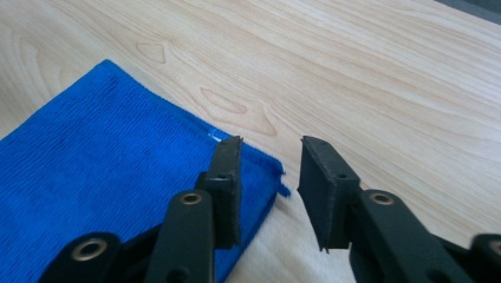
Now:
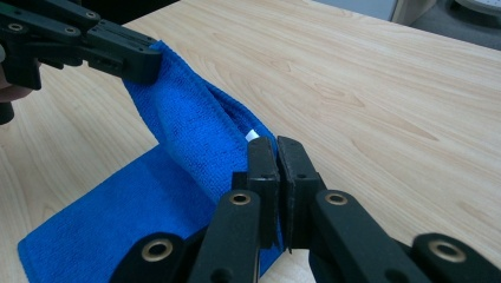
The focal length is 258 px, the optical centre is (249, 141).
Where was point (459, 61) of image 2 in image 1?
[423, 38]
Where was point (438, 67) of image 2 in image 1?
[395, 50]
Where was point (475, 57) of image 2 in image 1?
[446, 29]
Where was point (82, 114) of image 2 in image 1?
out of view
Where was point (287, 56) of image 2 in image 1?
[165, 30]
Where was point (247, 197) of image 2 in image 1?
on the gripper
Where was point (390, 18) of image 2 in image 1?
out of view
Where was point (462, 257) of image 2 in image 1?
on the gripper
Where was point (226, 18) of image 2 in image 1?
out of view
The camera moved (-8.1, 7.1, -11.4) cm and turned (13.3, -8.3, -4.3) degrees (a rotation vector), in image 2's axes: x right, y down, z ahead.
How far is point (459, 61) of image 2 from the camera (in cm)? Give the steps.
In image 1: (423, 38)
Lens distortion: small
With the camera's turn undone = (423, 38) rotated by (-13.3, 8.3, 4.3) degrees = (476, 110)
Disparity in y = 110 - 61 = 49 px
Pixels from centre = 110 - 141 = -31 px
Depth = (focal length * move down - pixels from centre * move ahead) / disparity = (258 * 7.1 - (-31) * (-11.4)) / 49 = (1831.8 - 353.4) / 49 = 1478.4 / 49 = 30.2 cm
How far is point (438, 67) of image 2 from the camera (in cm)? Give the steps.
In image 1: (395, 50)
Lens distortion: small
With the camera's turn undone = (395, 50) rotated by (-13.3, 8.3, 4.3) degrees = (445, 121)
Disparity in y = 121 - 67 = 54 px
Pixels from centre = 121 - 141 = -20 px
Depth = (focal length * move down - pixels from centre * move ahead) / disparity = (258 * 7.1 - (-20) * (-11.4)) / 54 = (1831.8 - 228) / 54 = 1603.8 / 54 = 29.7 cm
